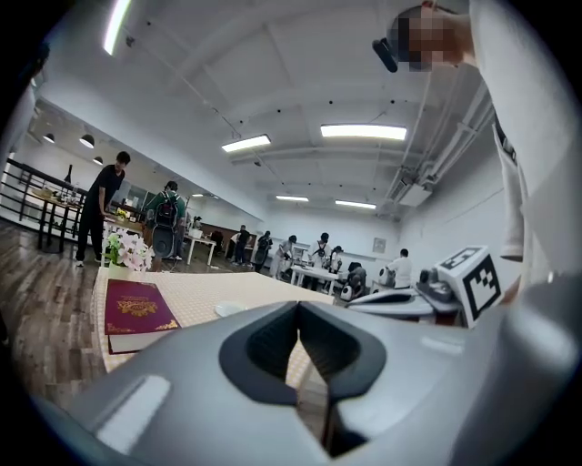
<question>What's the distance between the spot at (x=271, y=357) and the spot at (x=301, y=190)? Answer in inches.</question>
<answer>192.0 inches</answer>
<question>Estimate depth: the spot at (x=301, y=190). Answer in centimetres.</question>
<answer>467.8 centimetres</answer>
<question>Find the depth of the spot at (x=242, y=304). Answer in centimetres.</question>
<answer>55.3 centimetres</answer>
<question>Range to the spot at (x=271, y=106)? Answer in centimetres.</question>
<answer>200.7 centimetres</answer>
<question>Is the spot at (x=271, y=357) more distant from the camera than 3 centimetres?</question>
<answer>yes</answer>
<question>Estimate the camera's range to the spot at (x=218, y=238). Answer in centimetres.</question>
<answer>447.9 centimetres</answer>
